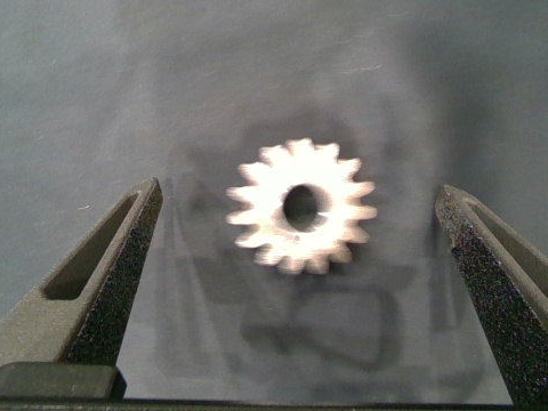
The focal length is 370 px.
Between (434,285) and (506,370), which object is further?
(434,285)

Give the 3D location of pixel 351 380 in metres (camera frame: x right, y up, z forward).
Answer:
(0.031, -0.070, 0.149)

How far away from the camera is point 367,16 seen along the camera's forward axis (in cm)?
13.1

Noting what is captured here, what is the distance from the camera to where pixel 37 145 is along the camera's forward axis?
0.135 meters

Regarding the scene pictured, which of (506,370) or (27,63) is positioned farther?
(27,63)

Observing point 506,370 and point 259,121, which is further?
point 259,121

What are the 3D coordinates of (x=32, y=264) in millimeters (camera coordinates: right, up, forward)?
(-93, -23, 141)

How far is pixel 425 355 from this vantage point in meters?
0.148

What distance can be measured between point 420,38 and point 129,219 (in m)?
0.116

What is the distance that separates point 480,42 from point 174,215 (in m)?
0.128

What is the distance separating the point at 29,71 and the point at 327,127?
110mm

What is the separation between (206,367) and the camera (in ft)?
0.483

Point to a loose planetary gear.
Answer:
(299, 207)

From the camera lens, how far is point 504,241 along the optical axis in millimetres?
98

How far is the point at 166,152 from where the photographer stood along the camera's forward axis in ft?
0.447

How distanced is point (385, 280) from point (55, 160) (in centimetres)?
13.3

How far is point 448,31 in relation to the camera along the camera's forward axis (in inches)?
5.20

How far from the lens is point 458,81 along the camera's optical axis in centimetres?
13.4
